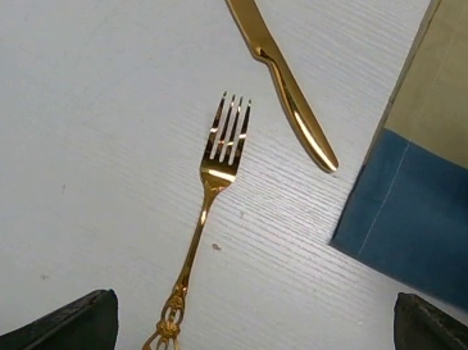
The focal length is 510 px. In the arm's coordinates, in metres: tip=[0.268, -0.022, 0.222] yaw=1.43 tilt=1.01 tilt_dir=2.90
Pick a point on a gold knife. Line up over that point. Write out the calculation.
Gold knife: at (245, 10)
Where the gripper would land: (221, 306)
Offset right in the picture ≈ 0.013 m
Offset up in the picture ≈ 0.219 m
Picture right, in the arm's axes = (cos(yaw), sin(yaw)) = (cos(1.43), sin(1.43)) = (0.140, 0.990)
Picture up, in the arm's axes = (-sin(yaw), cos(yaw)) = (-0.990, 0.140)
Move = offset right × picture right + offset up × picture up = 0.013 × (0.140, 0.990) + 0.219 × (-0.990, 0.140) = (-0.215, 0.044) m
New position = tip + move = (0.268, -0.022) + (-0.215, 0.044) = (0.053, 0.022) m
Distance to move = √((-0.215)² + 0.044²) = 0.219 m
Lined up before moving (within 0.02 m)? 0.219 ≥ 0.02, so no
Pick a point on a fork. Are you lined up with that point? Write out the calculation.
Fork: at (225, 145)
Where the gripper would land: (221, 306)
Offset right in the picture ≈ 0.001 m
Offset up in the picture ≈ 0.116 m
Picture right, in the arm's axes = (cos(yaw), sin(yaw)) = (cos(1.43), sin(1.43)) = (0.140, 0.990)
Picture up, in the arm's axes = (-sin(yaw), cos(yaw)) = (-0.990, 0.140)
Move = offset right × picture right + offset up × picture up = 0.001 × (0.140, 0.990) + 0.116 × (-0.990, 0.140) = (-0.115, 0.017) m
New position = tip + move = (0.268, -0.022) + (-0.115, 0.017) = (0.153, -0.005) m
Distance to move = √((-0.115)² + 0.017²) = 0.116 m
Lined up (within 0.02 m)? 0.116 ≥ 0.02, so no
